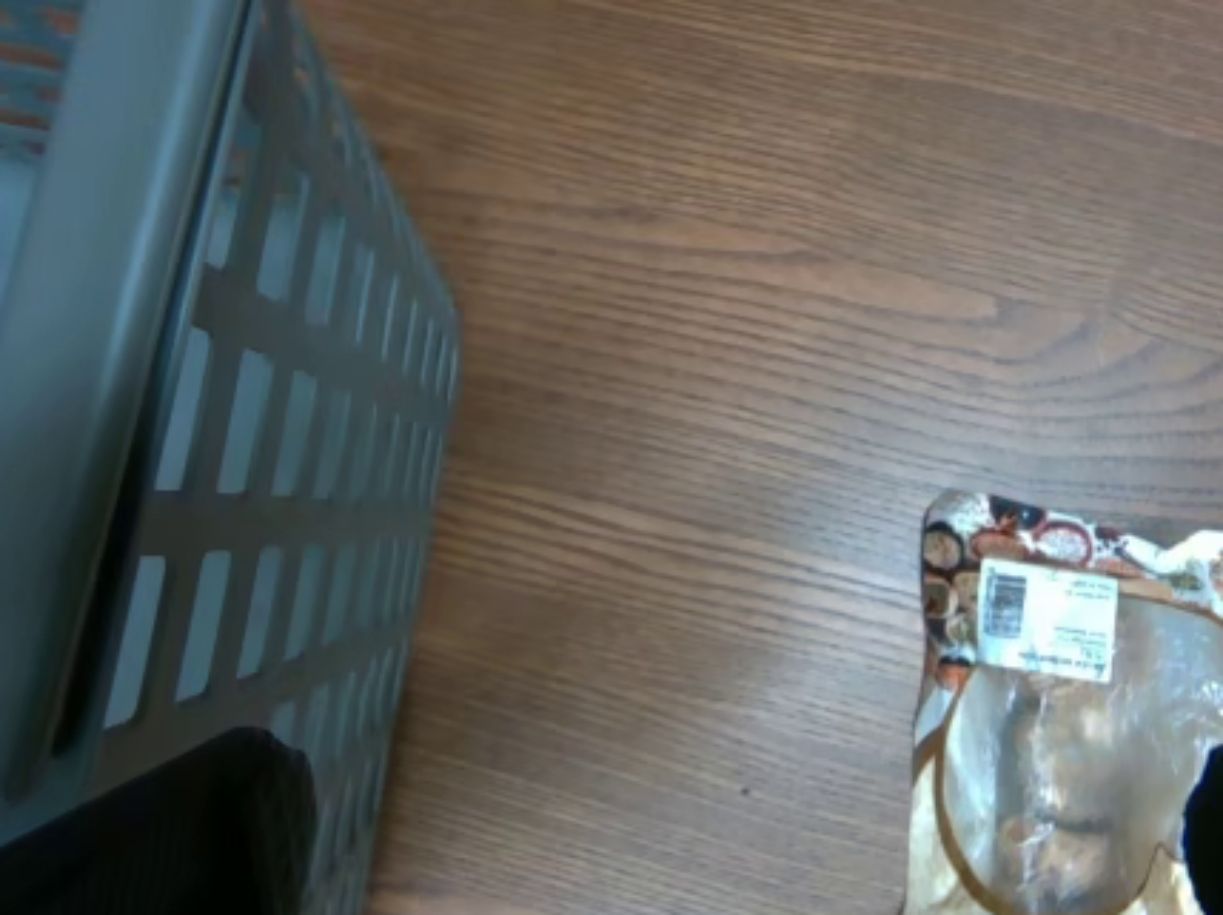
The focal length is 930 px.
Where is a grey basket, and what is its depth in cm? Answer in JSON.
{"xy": [146, 329], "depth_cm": 10.6}
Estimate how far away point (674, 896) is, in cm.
36.3
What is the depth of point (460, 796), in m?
0.366
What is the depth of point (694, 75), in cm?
39.2
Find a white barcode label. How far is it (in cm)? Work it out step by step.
Location: (1044, 608)
Opposite edges: (978, 611), (1113, 630)
Apparent size = sqrt((1113 - 978)**2 + (630 - 611)**2) = 136 px
True size ~ 4.8 cm
Depth = focal length * true size / apparent size = 930 * 4.8 / 136 = 32.8 cm
